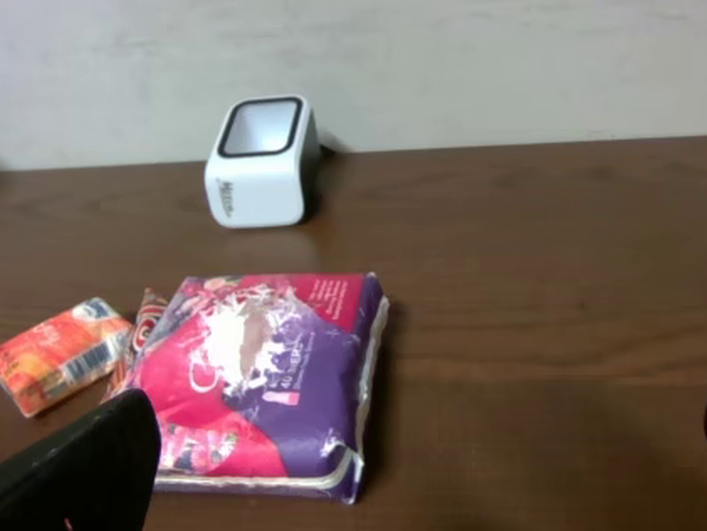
Input: How far is the orange snack packet @ (47, 363) from the end effector fingertips (centimeters)? No need to be exact. Just the number.
Output: 32
